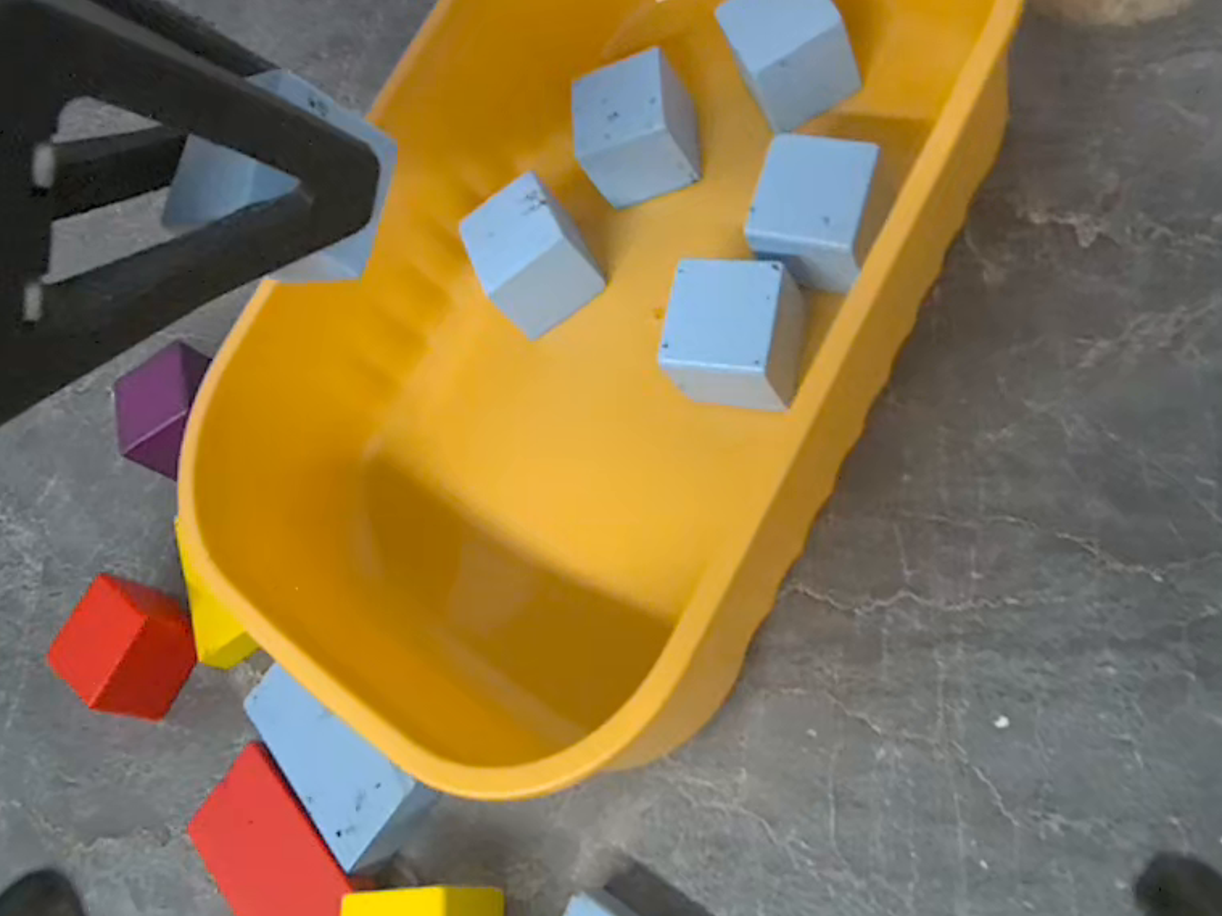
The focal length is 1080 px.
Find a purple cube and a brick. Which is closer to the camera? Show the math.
Purple cube: pixel (153, 396), depth ≈ 36.3 cm
Brick: pixel (121, 651), depth ≈ 32.4 cm
Depths: 32.4 < 36.3
Answer: brick
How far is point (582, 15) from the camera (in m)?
0.363
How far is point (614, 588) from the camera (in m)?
0.294
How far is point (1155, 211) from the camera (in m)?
0.278
